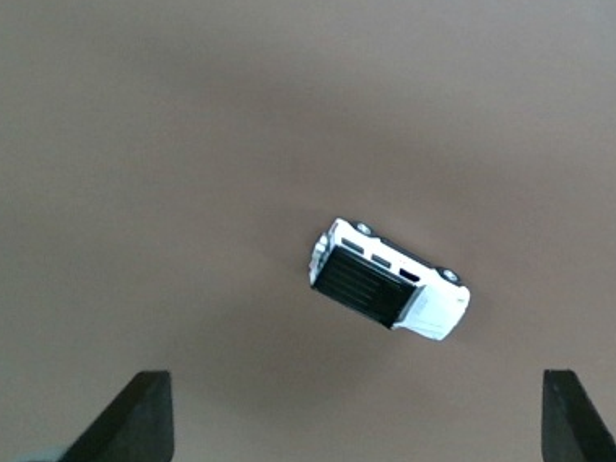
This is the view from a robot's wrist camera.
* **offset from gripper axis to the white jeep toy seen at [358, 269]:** Left: 2.0 centimeters; down: 5.7 centimeters
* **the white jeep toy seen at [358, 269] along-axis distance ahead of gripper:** 30.2 centimeters
